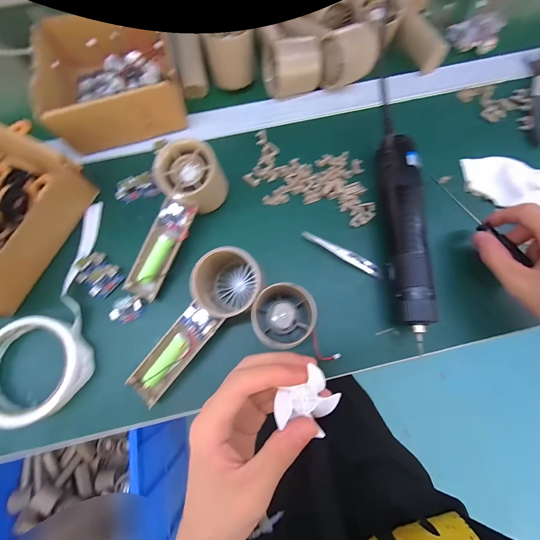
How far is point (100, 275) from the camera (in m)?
0.263
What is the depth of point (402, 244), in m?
0.245
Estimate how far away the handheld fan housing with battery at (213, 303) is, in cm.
24.2
